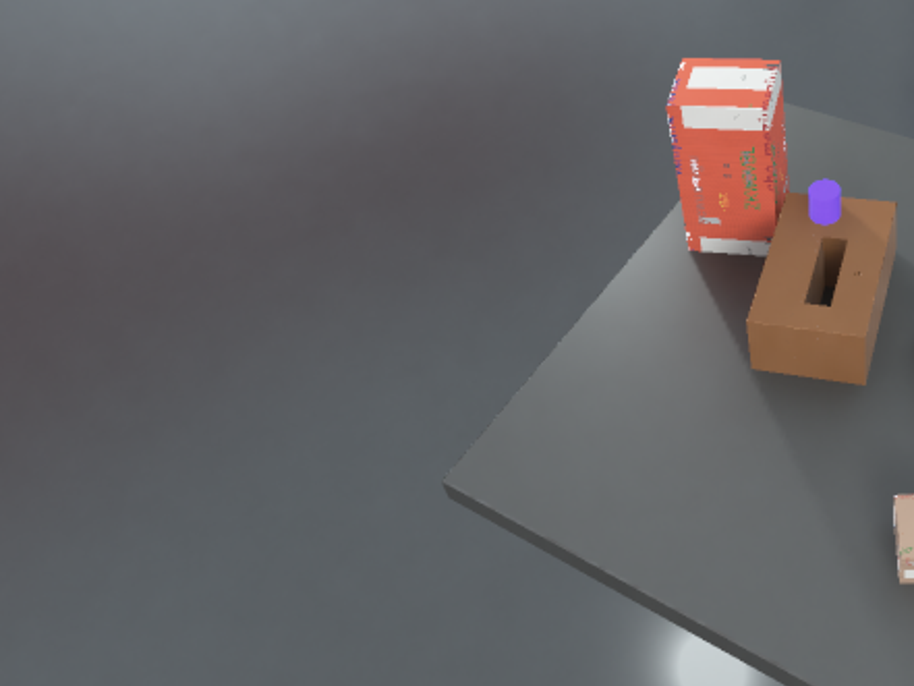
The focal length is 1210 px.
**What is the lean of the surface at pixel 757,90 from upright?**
approximately 90 deg

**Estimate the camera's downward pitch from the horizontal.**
approximately 47 deg

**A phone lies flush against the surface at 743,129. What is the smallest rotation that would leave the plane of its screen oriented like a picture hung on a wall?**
approximately 0 deg

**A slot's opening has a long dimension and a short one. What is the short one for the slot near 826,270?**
approximately 22 millimetres

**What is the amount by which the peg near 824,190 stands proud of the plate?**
approximately 28 millimetres

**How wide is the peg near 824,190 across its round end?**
approximately 27 millimetres

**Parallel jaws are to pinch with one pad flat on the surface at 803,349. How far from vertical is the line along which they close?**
approximately 90 deg

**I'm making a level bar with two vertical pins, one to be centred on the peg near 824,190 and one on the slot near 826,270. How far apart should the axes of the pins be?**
approximately 68 millimetres

